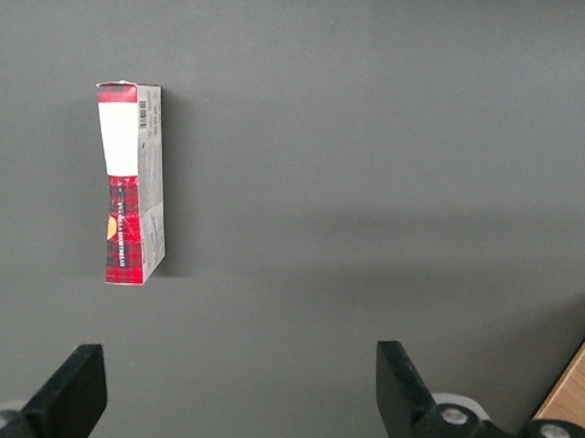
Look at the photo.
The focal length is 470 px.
**Question:** Between point (571, 430) and point (258, 166), which is at greater depth?
**Answer:** point (258, 166)

**Question:** the depth at point (532, 352) in millimetres? No need to be exact. Number only.
**Answer:** 624

**Question:** How far does point (6, 429) lie from the point of view of this shot in millimetres? No need to be exact. Number only.
**Answer:** 94

**Question:** Which is the more distant of point (318, 69) and point (563, 367)?
**Answer:** point (563, 367)

